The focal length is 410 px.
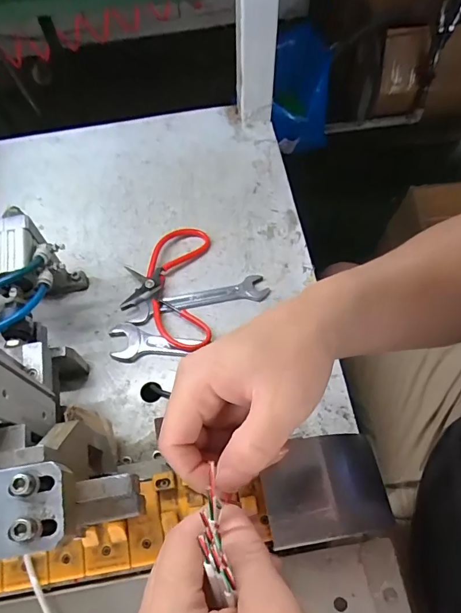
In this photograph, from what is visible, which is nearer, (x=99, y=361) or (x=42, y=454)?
(x=42, y=454)

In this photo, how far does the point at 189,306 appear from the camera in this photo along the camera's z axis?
0.47 m

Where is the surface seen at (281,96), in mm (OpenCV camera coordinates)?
(89, -351, 810)

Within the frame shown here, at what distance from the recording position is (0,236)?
1.289ft

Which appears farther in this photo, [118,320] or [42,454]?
[118,320]

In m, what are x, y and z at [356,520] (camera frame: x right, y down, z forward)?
(0.077, 0.133, 0.232)

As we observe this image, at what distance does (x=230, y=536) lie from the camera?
0.556 feet

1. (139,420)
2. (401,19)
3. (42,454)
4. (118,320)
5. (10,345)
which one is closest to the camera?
(42,454)

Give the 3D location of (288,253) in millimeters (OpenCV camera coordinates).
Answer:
(68, -54, 506)

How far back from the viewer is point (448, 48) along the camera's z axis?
152.7 cm

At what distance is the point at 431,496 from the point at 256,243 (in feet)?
1.08

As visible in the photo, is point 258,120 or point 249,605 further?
point 258,120

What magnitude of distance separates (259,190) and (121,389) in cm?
29.9

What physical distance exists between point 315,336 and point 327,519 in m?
0.12

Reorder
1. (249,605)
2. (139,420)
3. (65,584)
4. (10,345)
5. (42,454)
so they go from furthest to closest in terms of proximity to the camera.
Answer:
(139,420), (10,345), (65,584), (42,454), (249,605)

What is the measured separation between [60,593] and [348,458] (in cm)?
20.5

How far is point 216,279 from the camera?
489 millimetres

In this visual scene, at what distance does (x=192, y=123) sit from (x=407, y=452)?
0.51 meters

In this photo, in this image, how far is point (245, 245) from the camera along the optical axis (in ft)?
1.68

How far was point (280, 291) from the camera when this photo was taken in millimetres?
476

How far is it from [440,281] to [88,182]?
456 mm

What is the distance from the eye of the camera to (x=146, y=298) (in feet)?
1.53

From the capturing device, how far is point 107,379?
432mm
